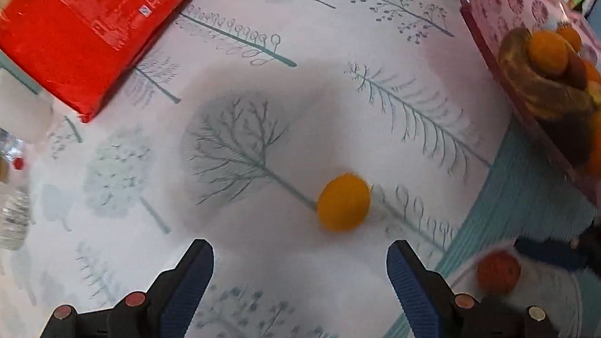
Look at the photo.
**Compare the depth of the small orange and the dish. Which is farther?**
The dish

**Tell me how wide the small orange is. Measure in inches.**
1.3 inches

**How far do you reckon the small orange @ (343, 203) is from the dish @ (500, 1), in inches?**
10.9 inches

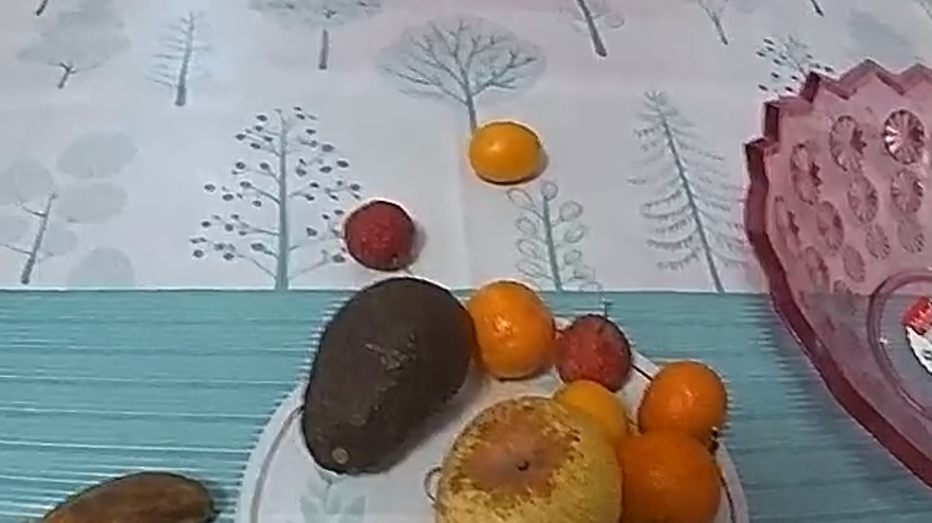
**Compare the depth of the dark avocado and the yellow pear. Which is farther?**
The dark avocado

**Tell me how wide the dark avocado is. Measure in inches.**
2.3 inches

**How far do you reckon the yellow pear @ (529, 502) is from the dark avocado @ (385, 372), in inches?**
3.0 inches

